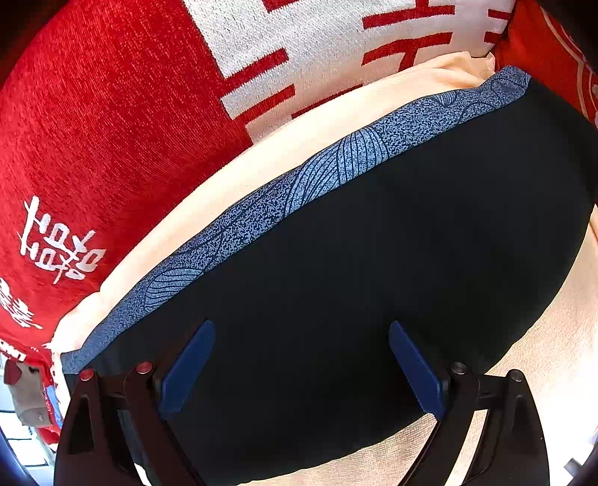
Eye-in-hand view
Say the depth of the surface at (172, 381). 65 mm.
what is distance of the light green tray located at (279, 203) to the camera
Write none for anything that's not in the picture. none
